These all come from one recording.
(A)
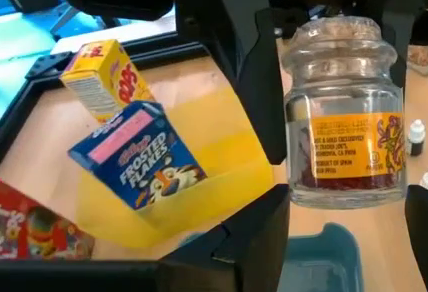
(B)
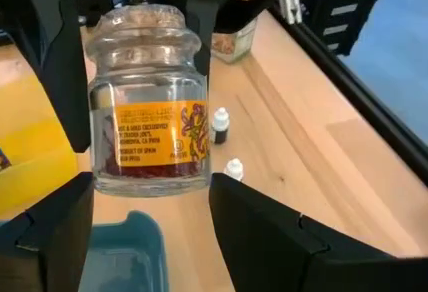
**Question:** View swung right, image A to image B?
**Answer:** Yes

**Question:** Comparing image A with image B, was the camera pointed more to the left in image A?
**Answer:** Yes

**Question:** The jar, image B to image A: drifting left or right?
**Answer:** Right

